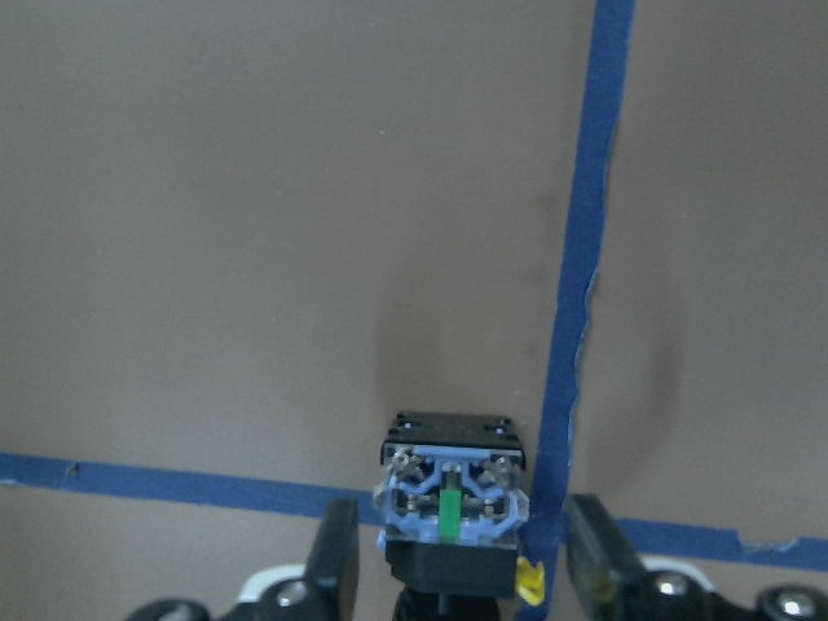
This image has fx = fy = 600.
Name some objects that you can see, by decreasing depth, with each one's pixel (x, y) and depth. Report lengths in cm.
1. blue tape: [93, 478], 17.8 cm
2. blue tape: [542, 537], 17.2 cm
3. blue tape: [646, 536], 16.9 cm
4. yellow plastic piece: [529, 578], 15.0 cm

